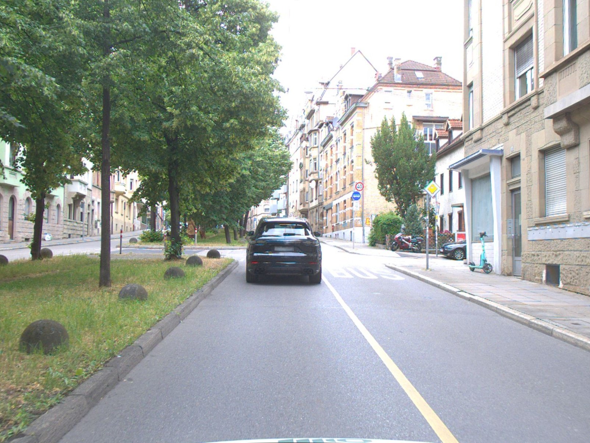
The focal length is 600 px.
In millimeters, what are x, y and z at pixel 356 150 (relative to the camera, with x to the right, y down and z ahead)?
(5570, -6176, 53950)

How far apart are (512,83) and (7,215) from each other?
3394 cm

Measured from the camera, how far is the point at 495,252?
18.8 metres

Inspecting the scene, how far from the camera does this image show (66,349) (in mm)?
5982

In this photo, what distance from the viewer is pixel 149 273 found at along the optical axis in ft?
48.3

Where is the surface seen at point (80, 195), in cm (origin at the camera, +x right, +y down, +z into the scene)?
(-1859, -212, 5156)

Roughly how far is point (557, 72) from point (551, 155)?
2592 mm

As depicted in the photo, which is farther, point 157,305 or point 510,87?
point 510,87

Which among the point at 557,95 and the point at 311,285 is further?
the point at 311,285

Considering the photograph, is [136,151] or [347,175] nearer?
[136,151]

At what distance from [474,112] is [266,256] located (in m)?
11.0

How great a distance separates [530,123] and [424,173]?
2670 cm

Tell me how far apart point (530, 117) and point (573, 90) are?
3.41m

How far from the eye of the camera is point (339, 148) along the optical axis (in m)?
63.6

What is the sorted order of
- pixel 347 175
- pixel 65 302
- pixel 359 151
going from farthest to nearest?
pixel 347 175 > pixel 359 151 > pixel 65 302

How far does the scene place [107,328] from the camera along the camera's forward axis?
737cm

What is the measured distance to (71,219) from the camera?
172 feet

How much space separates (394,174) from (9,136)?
33.6 metres

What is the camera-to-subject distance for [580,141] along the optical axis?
44.0 feet

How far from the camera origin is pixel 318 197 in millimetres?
74966

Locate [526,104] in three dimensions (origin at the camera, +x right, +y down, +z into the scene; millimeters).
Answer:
(6374, -3061, 16381)

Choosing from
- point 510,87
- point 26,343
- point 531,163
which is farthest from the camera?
point 510,87

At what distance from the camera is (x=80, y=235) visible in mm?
54711
